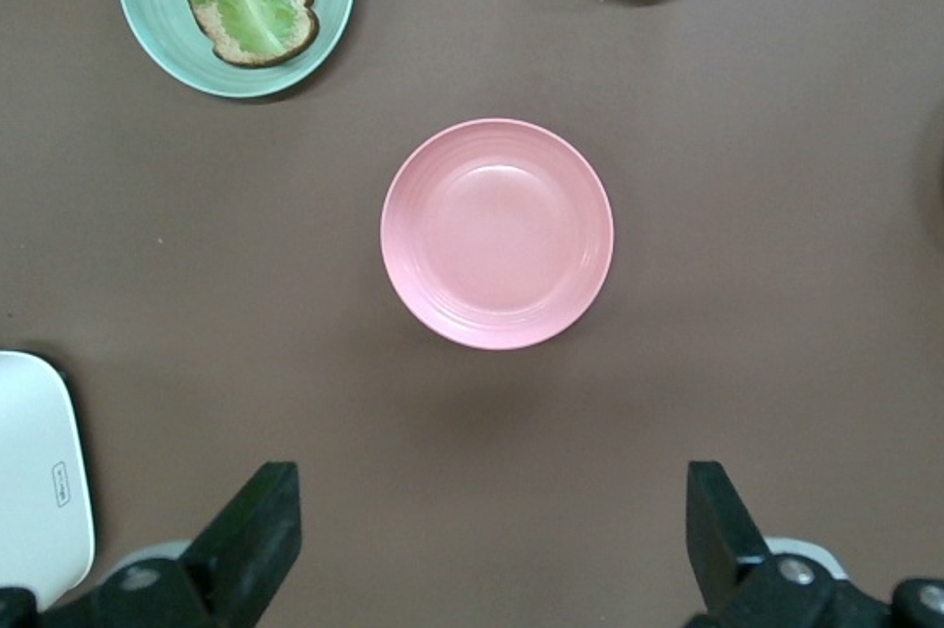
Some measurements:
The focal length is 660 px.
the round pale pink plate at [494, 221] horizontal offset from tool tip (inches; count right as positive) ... -1
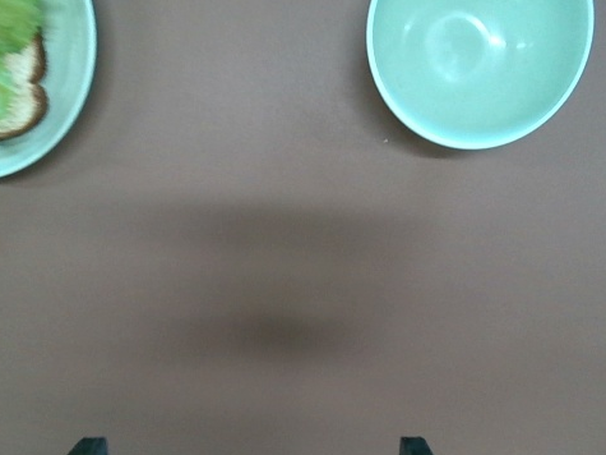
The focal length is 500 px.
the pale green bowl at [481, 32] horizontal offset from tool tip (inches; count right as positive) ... 6
